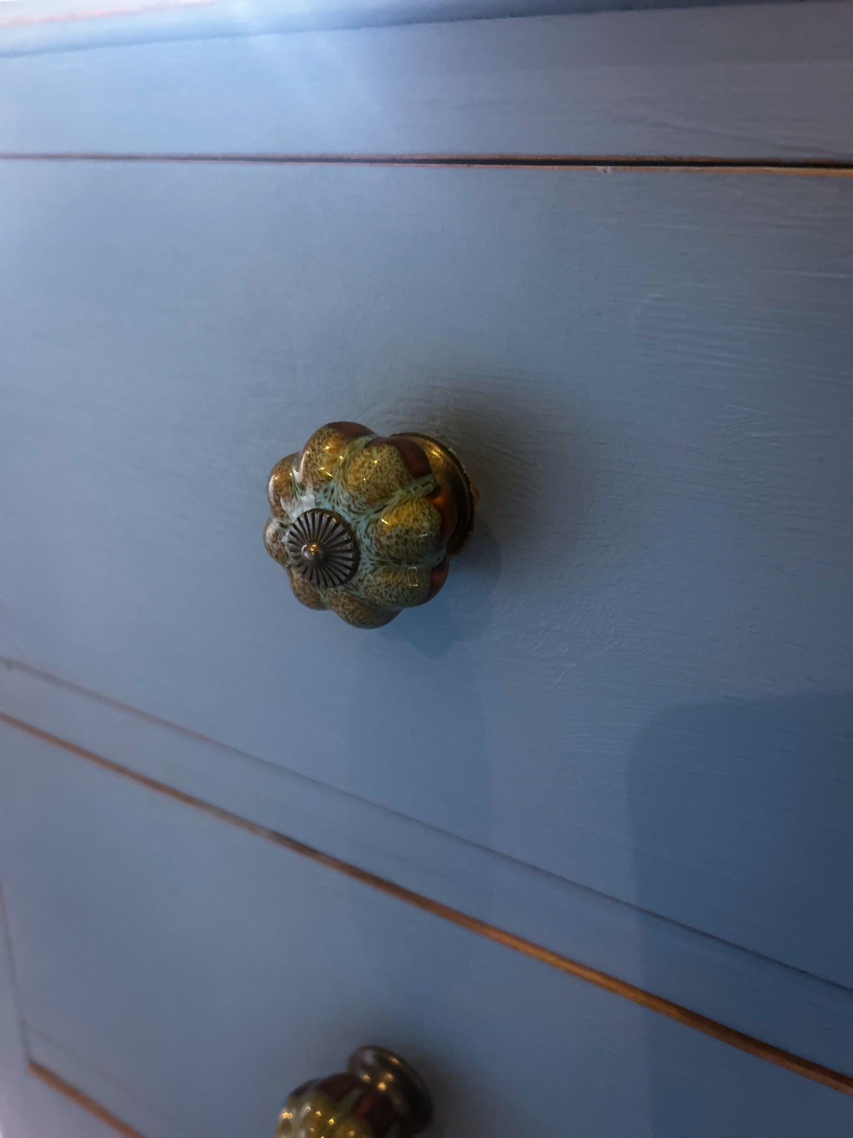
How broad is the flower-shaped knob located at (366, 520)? 1.6 in
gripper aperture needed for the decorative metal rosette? 0.6 in
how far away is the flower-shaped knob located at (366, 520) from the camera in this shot 8.5 in
